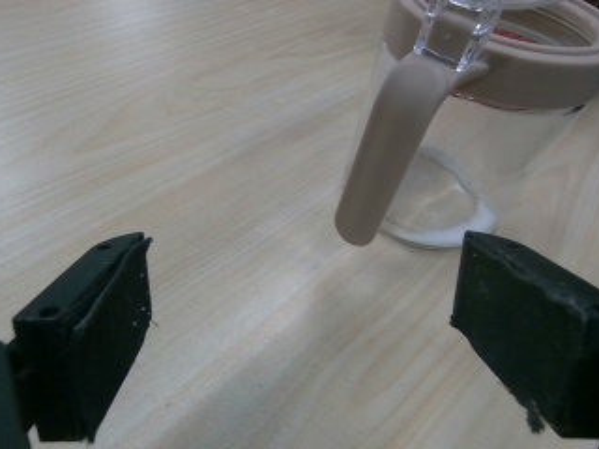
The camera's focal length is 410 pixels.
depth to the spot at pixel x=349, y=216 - 15.2 cm
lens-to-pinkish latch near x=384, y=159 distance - 13.2 cm
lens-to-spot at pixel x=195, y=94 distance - 25.2 cm
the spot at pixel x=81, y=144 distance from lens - 20.5 cm
